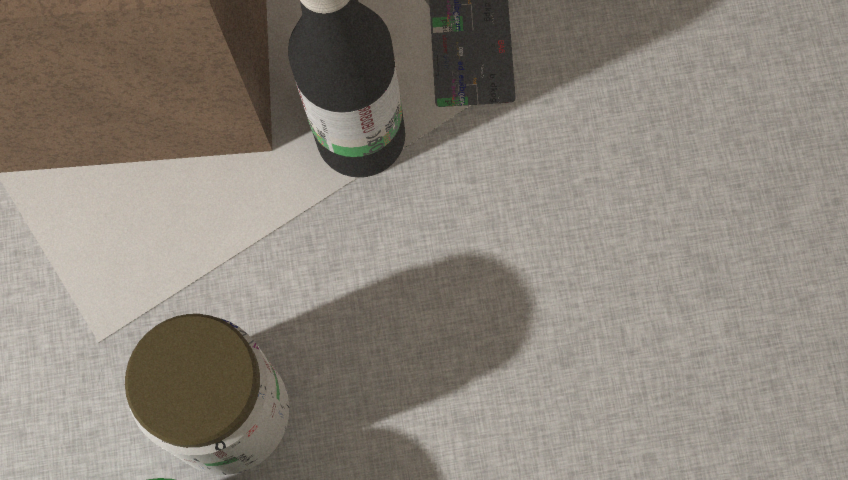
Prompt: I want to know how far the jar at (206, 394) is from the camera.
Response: It's about 75.1 cm away.

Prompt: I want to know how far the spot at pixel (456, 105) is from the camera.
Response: It's about 91.6 cm away.

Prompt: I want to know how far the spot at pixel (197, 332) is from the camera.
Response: It's about 76.1 cm away.

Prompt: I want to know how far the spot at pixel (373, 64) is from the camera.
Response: It's about 76.4 cm away.

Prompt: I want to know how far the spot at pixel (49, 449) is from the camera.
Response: It's about 86.3 cm away.

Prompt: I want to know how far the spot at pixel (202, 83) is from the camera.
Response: It's about 79.9 cm away.

